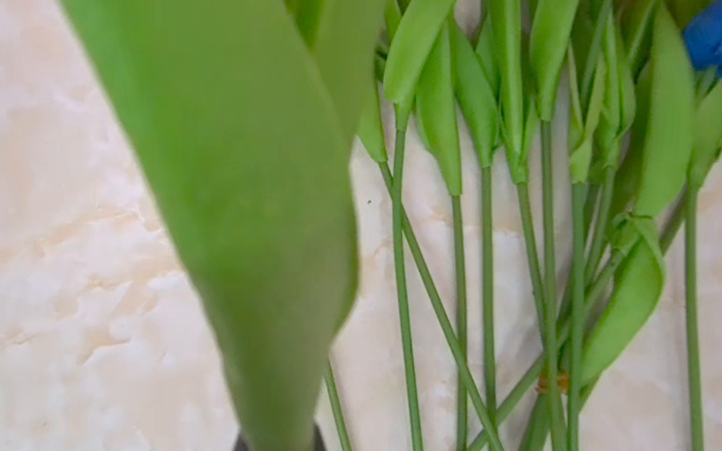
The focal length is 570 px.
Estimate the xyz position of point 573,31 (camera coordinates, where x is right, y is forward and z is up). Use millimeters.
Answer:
(107, 303, 95)

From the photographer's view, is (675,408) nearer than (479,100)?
No

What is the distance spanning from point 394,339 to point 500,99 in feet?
0.427

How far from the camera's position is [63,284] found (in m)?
0.286

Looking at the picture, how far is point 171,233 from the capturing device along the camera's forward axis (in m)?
0.059

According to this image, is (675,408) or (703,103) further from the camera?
(675,408)

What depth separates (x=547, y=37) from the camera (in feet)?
0.981

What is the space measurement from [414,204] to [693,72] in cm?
14.5

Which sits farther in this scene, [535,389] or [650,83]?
[535,389]

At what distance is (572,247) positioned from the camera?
0.331 metres

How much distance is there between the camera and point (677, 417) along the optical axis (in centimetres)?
34.0

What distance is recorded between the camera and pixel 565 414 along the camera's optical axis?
317mm

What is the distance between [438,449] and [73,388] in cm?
18.7

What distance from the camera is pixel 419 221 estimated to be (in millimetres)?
320

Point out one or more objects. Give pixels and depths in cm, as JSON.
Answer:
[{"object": "flowers", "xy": [581, 160], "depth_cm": 29.6}]

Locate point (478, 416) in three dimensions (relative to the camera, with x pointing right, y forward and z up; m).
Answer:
(0.054, 0.310, -0.085)

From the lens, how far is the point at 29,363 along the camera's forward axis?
0.283 m

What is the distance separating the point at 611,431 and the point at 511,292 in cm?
8.0
